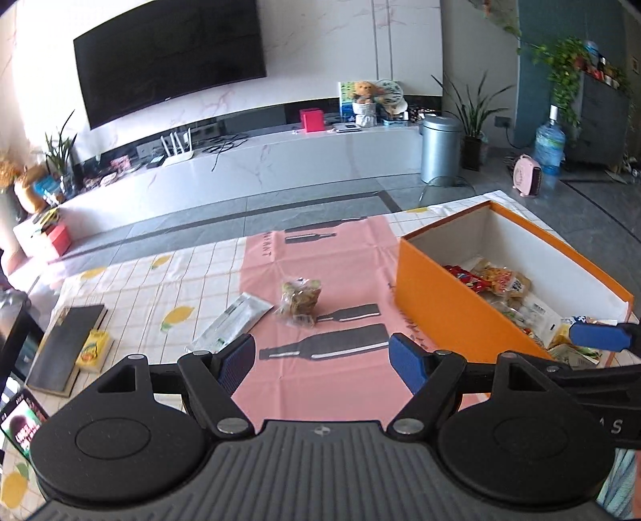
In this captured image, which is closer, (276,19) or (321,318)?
(321,318)

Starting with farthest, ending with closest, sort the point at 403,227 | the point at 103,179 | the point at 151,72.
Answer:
the point at 103,179, the point at 151,72, the point at 403,227

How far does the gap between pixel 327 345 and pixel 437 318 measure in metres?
0.14

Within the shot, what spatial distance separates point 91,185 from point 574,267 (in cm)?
236.6

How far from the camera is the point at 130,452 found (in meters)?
0.04

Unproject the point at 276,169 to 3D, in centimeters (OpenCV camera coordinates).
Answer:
(-26.4, -57.9, 166.9)

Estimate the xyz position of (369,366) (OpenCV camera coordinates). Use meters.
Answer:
(0.060, 0.121, 0.350)

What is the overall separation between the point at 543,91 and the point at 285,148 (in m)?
2.27

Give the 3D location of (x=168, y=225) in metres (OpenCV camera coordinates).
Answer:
(-0.897, -0.252, 1.579)

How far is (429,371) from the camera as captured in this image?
9.9 centimetres

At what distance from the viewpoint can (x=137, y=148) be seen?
1627 millimetres

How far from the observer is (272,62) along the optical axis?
4.812 feet

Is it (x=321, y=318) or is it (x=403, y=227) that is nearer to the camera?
(x=321, y=318)

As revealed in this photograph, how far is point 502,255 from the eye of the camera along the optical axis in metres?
0.45

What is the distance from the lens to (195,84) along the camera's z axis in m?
1.38

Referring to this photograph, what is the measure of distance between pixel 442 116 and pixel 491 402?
203.8cm

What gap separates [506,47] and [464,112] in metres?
0.83

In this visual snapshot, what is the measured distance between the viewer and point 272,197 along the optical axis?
169.6cm

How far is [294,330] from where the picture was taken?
407 millimetres

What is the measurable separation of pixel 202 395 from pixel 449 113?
2.23m

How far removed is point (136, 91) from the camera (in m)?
1.30

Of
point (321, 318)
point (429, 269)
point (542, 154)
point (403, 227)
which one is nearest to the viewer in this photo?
point (429, 269)

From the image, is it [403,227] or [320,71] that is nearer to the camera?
[403,227]
